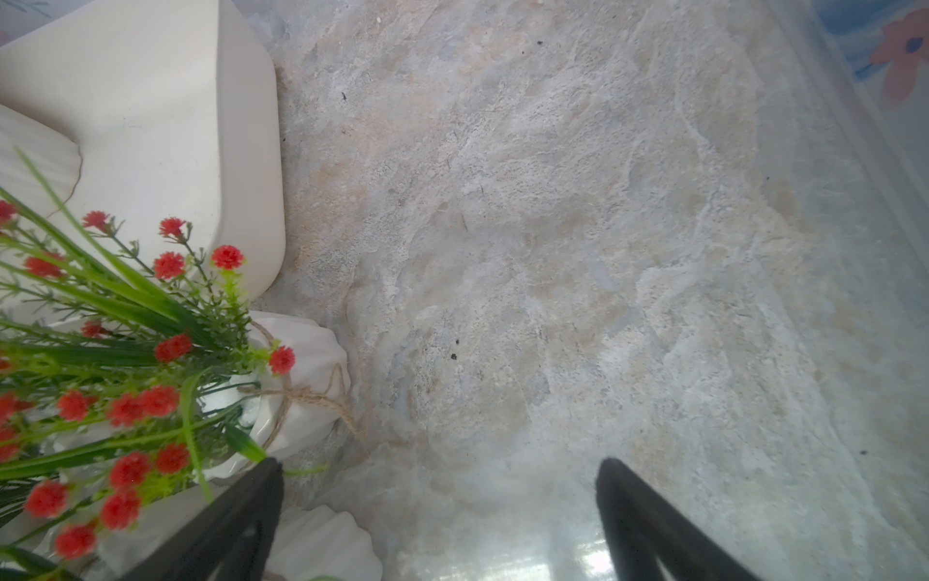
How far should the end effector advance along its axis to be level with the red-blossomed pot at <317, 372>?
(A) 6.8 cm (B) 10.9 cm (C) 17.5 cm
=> B
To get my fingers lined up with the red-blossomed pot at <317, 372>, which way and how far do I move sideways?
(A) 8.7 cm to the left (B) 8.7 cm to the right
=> A
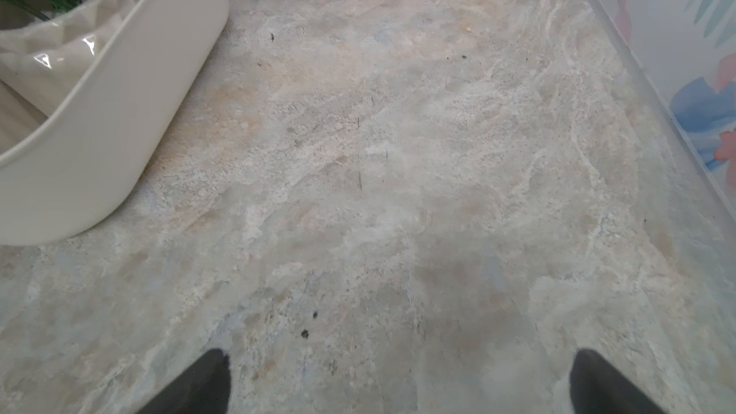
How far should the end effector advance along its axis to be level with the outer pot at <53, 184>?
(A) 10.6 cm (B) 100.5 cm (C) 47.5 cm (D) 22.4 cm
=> A
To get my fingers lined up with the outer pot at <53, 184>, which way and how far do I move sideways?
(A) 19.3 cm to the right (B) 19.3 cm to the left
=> B
